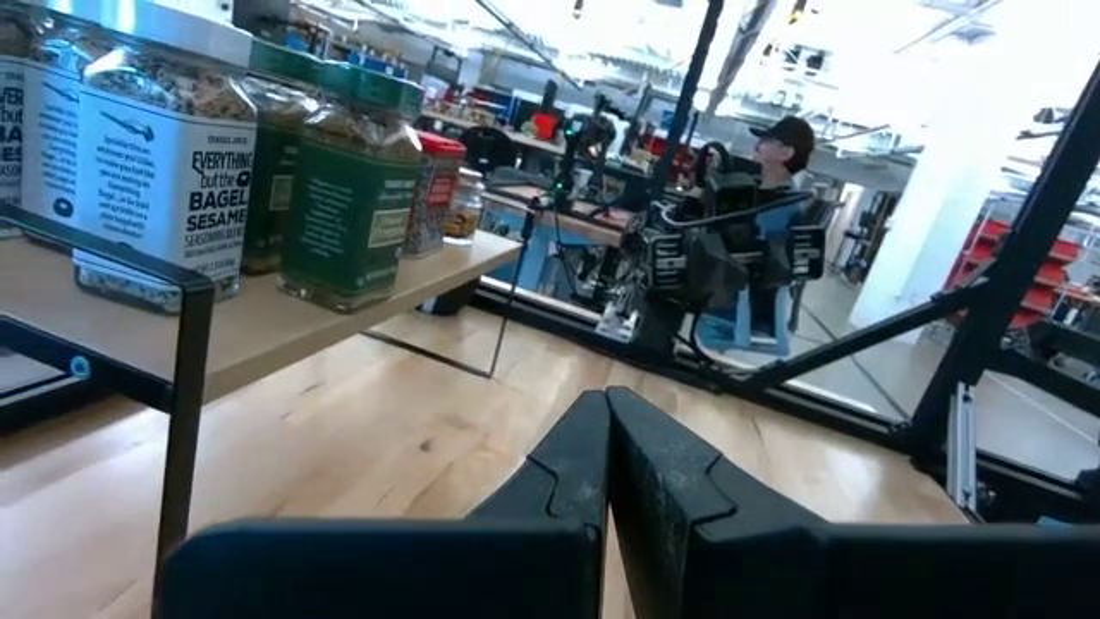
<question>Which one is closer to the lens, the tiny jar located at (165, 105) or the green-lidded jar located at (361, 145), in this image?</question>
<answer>the tiny jar</answer>
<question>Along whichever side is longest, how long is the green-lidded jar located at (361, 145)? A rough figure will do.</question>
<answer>My estimate is 106 mm.</answer>
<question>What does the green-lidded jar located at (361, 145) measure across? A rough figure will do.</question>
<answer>52 mm</answer>
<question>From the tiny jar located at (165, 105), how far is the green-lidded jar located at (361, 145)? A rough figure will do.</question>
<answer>My estimate is 72 mm.</answer>
